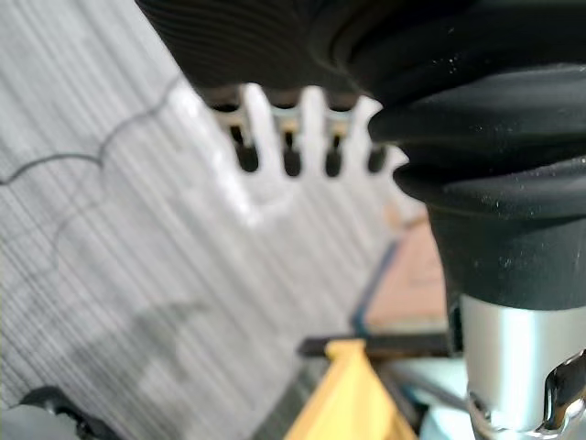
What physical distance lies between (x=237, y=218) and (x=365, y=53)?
0.635 m

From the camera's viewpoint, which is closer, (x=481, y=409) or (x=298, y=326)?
(x=481, y=409)

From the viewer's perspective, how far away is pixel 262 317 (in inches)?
25.03

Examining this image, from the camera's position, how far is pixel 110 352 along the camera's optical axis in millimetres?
456

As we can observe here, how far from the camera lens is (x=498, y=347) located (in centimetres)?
6.4

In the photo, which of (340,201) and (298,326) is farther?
(340,201)

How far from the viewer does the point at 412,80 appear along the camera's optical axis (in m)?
0.056

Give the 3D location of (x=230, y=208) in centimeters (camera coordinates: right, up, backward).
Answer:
(-17.5, 4.9, -66.8)

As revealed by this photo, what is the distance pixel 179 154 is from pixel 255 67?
0.609 m

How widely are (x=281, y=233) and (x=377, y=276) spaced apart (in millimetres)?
364

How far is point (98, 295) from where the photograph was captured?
0.467 m

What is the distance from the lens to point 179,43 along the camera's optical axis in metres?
0.078

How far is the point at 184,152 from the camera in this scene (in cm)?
63.1

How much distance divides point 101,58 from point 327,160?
67.0 cm

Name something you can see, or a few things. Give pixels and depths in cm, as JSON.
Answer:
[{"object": "grey striped carpet floor", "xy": [111, 276], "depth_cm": 48.5}]

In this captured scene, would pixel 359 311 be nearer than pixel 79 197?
No

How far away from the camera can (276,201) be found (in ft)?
2.513

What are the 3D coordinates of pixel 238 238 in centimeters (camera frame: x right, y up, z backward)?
(-15.3, -2.4, -65.7)
